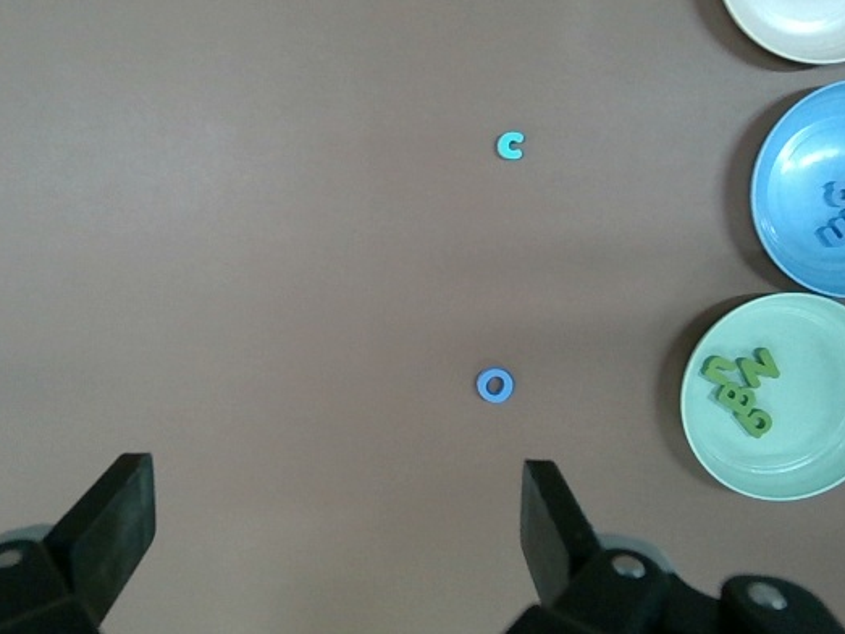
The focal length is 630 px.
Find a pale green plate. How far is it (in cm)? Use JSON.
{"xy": [828, 403], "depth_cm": 59.3}
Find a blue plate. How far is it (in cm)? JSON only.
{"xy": [819, 188], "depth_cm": 57.6}
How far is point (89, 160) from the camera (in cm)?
57.6
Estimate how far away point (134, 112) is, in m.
0.572
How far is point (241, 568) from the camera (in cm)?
61.4
